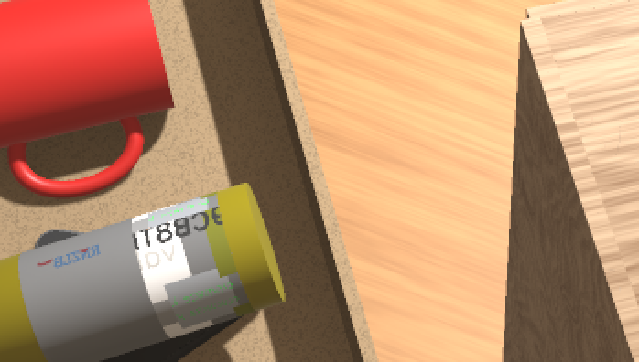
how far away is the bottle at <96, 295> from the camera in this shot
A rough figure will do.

It's roughly 90 cm from the lens.

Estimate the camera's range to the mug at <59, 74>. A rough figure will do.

101 cm or so.

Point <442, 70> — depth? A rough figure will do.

It's 108 cm away.

